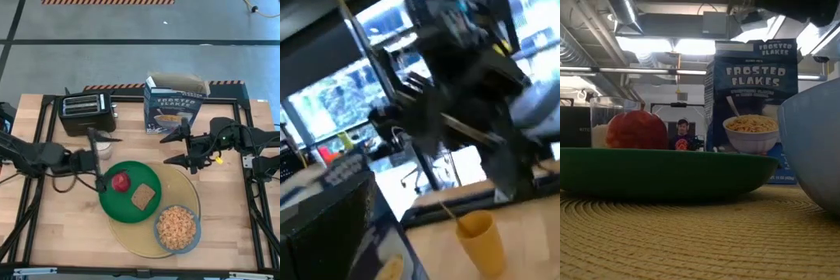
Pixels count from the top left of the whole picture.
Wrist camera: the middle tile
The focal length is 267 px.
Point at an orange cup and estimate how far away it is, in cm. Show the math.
Position in the image: (476, 241)
Edge pixels: (465, 250), (500, 238)
Apparent size = sqrt((500 - 465)^2 + (250 - 238)^2) = 37 px
Actual size: about 6.9 cm
Depth = focal length * actual size / apparent size = 267 * 6.9 / 37 = 49.8 cm
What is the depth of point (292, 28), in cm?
308.5
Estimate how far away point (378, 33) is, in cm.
304.8
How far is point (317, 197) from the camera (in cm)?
8.0
